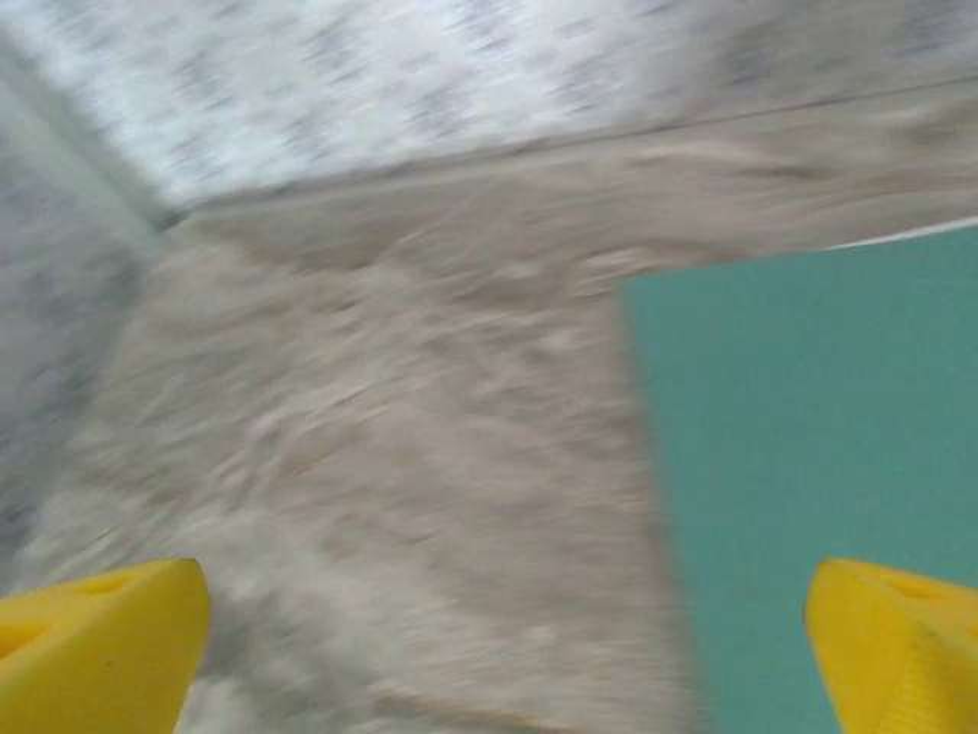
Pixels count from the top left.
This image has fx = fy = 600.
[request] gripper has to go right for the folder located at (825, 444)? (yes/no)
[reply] yes
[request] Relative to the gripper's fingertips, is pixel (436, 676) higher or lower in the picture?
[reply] lower
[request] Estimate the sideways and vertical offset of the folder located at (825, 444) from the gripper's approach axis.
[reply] right: 6.5 in, down: 3.7 in
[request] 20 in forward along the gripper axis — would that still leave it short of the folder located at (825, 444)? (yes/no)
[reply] no
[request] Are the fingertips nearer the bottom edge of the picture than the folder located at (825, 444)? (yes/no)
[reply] yes
